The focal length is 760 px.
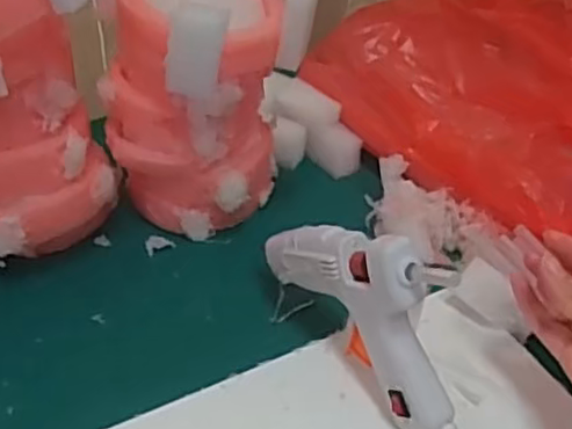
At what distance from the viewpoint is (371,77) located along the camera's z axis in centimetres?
59.9

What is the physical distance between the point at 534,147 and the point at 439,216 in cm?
7.5

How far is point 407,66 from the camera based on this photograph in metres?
0.601

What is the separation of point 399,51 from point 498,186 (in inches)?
7.02

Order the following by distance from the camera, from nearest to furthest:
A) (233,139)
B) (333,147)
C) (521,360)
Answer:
(521,360) < (233,139) < (333,147)

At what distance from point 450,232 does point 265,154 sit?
140 millimetres

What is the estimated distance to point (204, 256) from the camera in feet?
1.687

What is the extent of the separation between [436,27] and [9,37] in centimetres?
32.8

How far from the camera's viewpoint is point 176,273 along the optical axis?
0.503 m

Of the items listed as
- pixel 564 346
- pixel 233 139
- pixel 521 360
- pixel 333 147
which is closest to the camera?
pixel 564 346

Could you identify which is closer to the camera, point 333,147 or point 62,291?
point 62,291

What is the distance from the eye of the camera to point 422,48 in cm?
60.7

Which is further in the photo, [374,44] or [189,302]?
[374,44]

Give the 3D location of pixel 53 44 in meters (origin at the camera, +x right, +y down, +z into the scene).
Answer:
(-0.137, -0.100, 0.447)

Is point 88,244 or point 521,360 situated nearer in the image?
point 521,360

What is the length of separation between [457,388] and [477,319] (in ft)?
0.177

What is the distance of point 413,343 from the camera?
38.8 cm

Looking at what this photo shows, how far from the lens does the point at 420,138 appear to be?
1.809 ft

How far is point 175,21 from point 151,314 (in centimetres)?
18.4

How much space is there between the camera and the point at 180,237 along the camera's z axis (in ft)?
1.730

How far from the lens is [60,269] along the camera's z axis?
0.500 metres

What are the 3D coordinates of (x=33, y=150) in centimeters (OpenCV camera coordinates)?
(-15.7, -4.0, 46.8)

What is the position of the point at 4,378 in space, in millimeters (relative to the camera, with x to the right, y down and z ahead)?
(-164, 95, 434)
